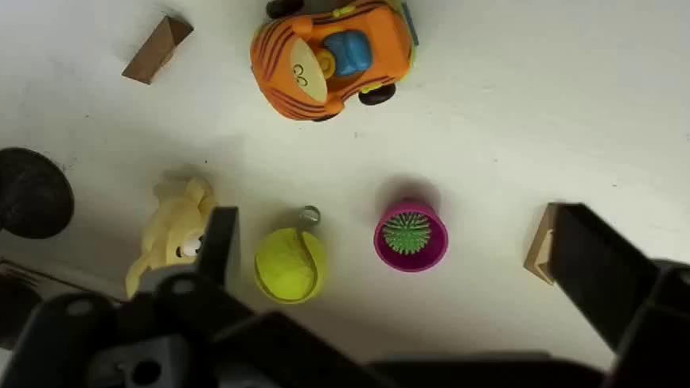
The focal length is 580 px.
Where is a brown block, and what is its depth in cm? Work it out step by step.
Location: (158, 49)
Opposite edges: (134, 79), (182, 18)
Apparent size = √((182 − 134)² + (79 − 18)²) = 78 px
Actual size ≈ 6.5 cm
Distance from the camera = focal length × actual size ÷ apparent size = 580 × 6.5 ÷ 78 = 48.3 cm
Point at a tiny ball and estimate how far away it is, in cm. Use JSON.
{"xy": [407, 233], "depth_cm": 49.1}
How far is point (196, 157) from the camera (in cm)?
51.5
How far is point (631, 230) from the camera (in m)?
0.476
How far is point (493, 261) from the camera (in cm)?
50.9
